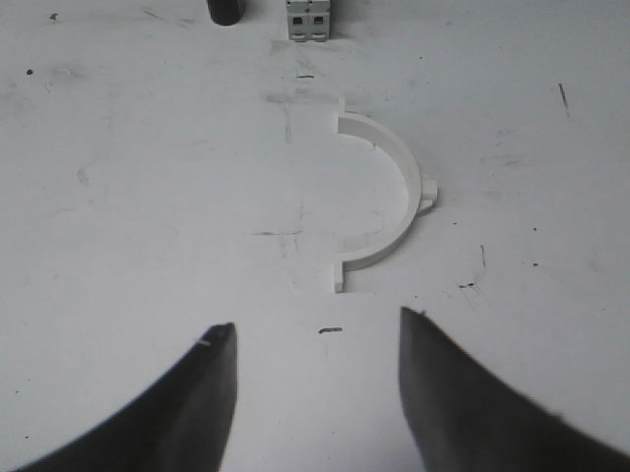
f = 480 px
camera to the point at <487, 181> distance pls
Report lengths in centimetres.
37 cm.
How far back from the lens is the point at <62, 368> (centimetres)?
31 cm.
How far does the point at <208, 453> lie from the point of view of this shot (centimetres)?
9 cm.
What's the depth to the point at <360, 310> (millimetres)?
325 mm.
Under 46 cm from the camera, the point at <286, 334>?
Yes.
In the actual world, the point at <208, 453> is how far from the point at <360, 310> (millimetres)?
239 mm.
